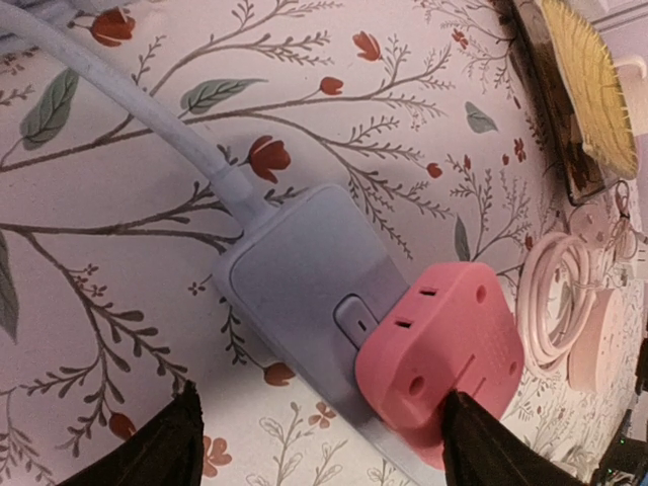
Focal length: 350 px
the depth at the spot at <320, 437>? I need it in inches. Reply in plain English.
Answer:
The distance between the lens and the spot at <320, 437> is 4.7 inches.
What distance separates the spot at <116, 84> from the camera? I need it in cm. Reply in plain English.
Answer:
The distance from the camera to the spot at <116, 84> is 9.0 centimetres.
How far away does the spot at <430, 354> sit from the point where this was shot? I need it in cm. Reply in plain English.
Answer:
Looking through the camera, the spot at <430, 354> is about 8.6 centimetres away.
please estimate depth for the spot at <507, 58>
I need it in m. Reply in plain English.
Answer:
Looking through the camera, the spot at <507, 58> is about 0.203 metres away.
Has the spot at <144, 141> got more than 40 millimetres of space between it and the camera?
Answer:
yep
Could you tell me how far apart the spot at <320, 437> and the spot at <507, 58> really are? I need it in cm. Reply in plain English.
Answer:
distance from the spot at <320, 437> to the spot at <507, 58> is roughly 26.3 centimetres
